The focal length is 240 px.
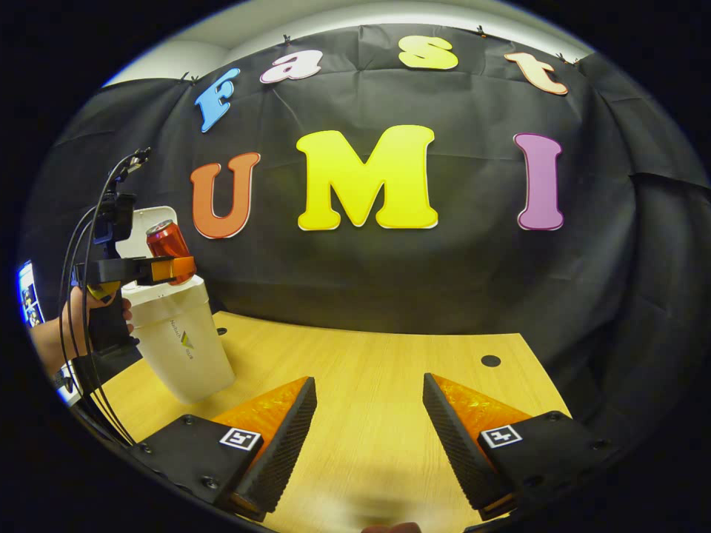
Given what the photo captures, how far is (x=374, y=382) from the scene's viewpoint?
19.24 inches

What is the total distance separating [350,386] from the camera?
477mm

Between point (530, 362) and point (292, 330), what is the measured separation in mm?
725

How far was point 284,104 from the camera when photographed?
538 millimetres

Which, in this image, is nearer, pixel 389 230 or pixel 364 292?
pixel 389 230

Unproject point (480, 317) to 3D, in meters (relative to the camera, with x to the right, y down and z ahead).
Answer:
(0.357, 0.165, 0.600)

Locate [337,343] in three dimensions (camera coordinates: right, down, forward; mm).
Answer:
(-55, 255, 658)

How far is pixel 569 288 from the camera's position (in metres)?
0.476

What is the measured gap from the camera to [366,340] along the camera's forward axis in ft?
2.206

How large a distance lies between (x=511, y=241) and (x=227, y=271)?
0.857 metres

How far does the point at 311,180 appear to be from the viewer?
0.577 m

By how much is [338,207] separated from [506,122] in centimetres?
54.0

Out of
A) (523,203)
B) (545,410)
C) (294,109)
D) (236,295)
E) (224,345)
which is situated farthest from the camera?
(236,295)

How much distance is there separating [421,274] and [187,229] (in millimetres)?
827

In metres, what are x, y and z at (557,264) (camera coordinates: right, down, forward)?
(0.544, -0.011, 0.472)

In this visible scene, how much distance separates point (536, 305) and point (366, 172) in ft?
2.071

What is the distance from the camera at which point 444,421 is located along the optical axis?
0.089 metres

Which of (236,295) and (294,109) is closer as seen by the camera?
(294,109)

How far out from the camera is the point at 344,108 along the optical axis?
1.702ft

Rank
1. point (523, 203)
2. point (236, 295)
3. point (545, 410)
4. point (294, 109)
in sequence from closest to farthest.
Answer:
point (545, 410) → point (523, 203) → point (294, 109) → point (236, 295)

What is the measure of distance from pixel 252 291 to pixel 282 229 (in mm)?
268

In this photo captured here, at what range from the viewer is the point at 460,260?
54.9cm

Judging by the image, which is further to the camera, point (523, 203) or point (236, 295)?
point (236, 295)
